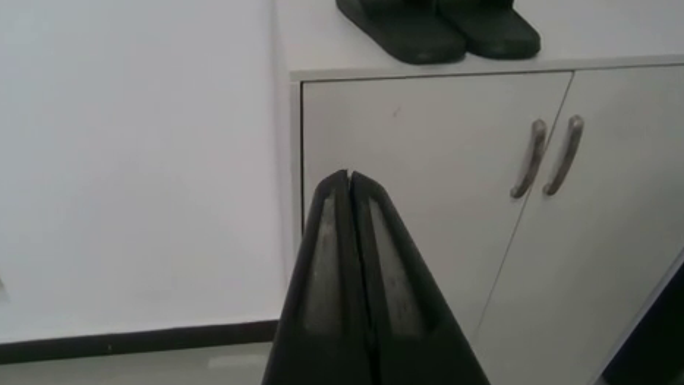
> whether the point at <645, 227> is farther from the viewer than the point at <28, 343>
Nope.
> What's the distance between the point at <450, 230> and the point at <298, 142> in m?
The distance from the point at <450, 230> to the point at <298, 142> is 0.196 meters.
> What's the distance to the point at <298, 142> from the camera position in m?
The estimated depth of the point at <298, 142> from the camera is 0.389 meters.
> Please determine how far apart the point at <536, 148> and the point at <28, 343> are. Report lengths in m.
As the crow flies, the point at <536, 148> to the point at <28, 343> is 0.903 meters.
